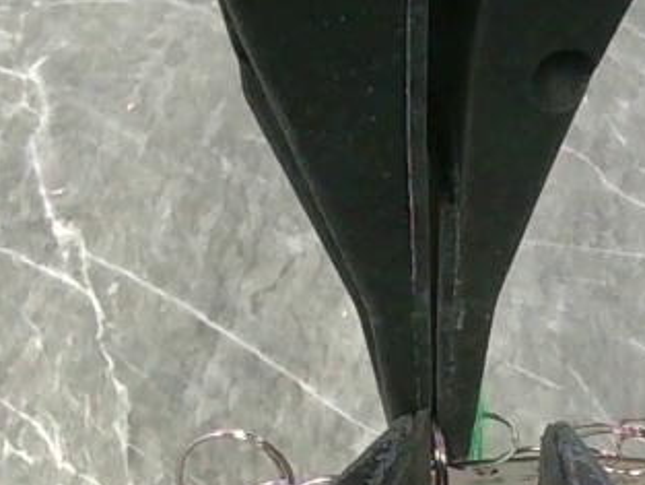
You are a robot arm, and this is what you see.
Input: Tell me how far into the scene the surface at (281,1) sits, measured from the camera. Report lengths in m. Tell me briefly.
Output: Looking through the camera, the surface at (281,1) is about 0.096 metres away.
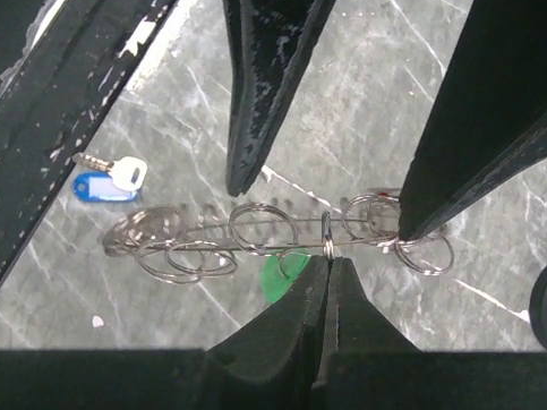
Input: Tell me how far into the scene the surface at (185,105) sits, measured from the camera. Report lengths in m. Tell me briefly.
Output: Looking through the camera, the surface at (185,105) is about 0.411 metres away.
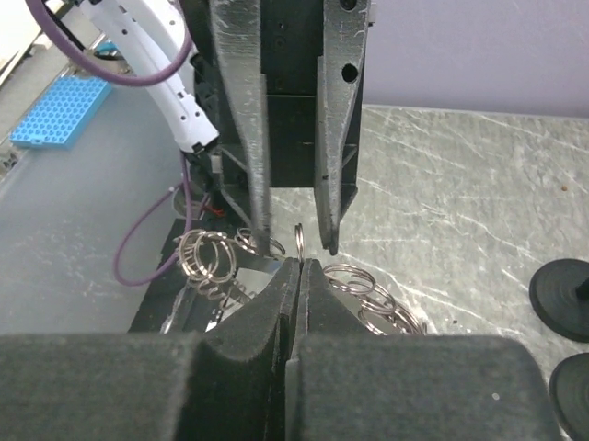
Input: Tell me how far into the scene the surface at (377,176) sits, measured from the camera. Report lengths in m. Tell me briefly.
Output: Looking through the camera, the surface at (377,176) is about 0.648 metres away.
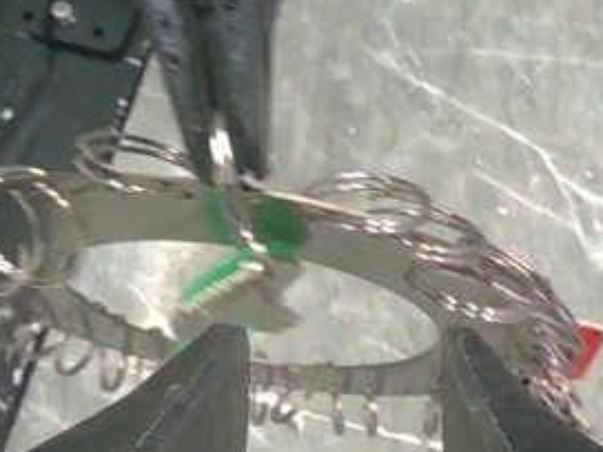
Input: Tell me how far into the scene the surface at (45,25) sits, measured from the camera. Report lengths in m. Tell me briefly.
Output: Looking through the camera, the surface at (45,25) is about 0.534 metres away.
